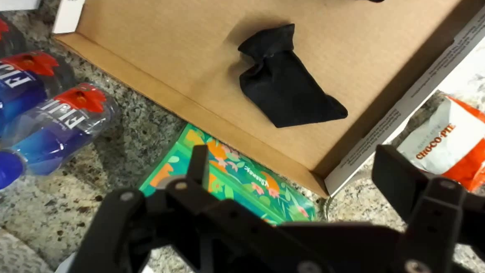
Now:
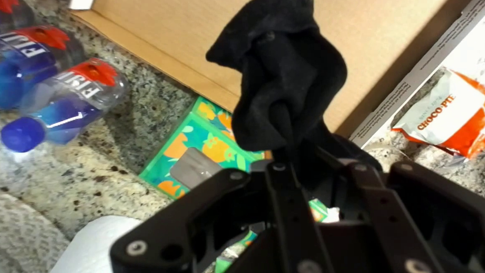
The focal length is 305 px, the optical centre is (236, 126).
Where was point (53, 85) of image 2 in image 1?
[36, 117]
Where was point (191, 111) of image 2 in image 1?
[178, 141]
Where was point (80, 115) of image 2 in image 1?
[61, 147]
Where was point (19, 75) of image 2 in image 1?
[1, 106]
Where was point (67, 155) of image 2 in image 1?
[50, 185]
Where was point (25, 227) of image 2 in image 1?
[9, 256]
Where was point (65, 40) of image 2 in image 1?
[53, 66]
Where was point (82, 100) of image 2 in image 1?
[65, 131]
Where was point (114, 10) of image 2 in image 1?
[102, 36]
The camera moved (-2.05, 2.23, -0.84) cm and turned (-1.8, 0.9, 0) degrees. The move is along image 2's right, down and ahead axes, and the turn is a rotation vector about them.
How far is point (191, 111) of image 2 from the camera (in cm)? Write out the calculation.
In image 1: (178, 141)
Lens distortion: small
With the camera's turn undone = (178, 141) rotated by (1.8, -0.9, 0) degrees = (173, 131)
Disparity in y = 131 - 111 = 20 px
Pixels from centre = 131 - 126 = 5 px
Depth = (focal length * move down - pixels from centre * move ahead) / disparity = (305 * 2.23 - 5 * (-0.84)) / 20 = (680.15 - (-4.2)) / 20 = 684.35 / 20 = 34.2 cm
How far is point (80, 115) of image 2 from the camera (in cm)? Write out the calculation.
In image 1: (61, 147)
Lens distortion: small
With the camera's turn undone = (61, 147) rotated by (1.8, -0.9, 0) degrees = (55, 138)
Disparity in x = 55 - 80 = -25 px
Pixels from centre = 55 - 236 = -181 px
Depth = (focal length * move right - pixels from centre * move ahead) / disparity = (305 * (-2.05) - (-181) * (-0.84)) / (-25) = (-625.25 - 152.04) / (-25) = -777.29 / (-25) = 31.1 cm
